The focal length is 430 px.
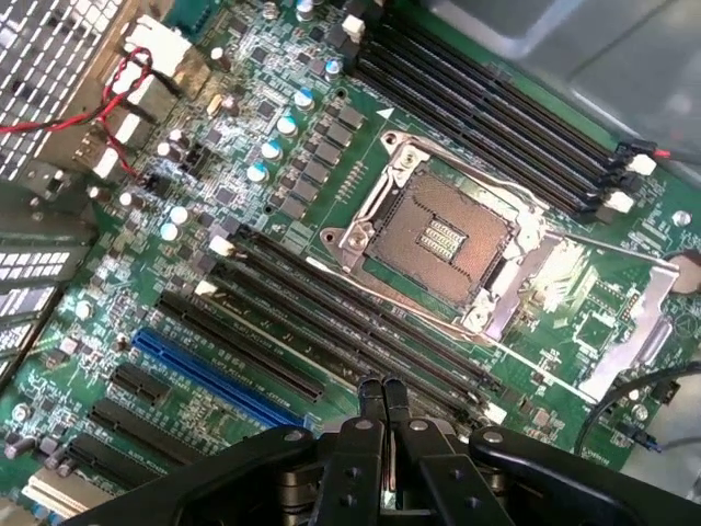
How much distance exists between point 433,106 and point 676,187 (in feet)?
0.425

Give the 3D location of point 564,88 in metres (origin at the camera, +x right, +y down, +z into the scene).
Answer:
(0.103, -0.086, 0.204)

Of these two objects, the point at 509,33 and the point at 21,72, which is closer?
the point at 21,72

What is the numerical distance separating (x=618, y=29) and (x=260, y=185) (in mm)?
158

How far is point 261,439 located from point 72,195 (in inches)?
6.38

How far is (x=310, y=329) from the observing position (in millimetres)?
210

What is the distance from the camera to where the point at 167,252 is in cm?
20.7

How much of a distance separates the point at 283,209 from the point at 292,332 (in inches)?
2.32

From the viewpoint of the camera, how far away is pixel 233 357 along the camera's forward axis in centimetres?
20.9

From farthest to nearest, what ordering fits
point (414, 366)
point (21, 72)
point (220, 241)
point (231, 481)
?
point (414, 366)
point (220, 241)
point (21, 72)
point (231, 481)

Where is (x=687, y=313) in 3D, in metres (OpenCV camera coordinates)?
(0.172, 0.023, 0.217)

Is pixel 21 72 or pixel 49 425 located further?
pixel 49 425

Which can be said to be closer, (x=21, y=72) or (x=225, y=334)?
(x=21, y=72)

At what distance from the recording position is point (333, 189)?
20.9 cm

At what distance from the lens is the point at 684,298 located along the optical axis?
216 mm

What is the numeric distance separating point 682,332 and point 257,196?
224 millimetres

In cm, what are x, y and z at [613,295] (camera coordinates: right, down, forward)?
(13.3, 1.4, 21.5)

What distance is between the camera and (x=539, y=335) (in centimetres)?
21.5

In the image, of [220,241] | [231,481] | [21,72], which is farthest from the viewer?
[220,241]

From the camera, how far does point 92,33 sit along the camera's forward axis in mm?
161

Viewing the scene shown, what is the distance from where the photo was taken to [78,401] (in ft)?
0.683

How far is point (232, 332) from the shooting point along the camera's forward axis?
206 millimetres

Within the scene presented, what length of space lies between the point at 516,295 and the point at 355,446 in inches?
5.21
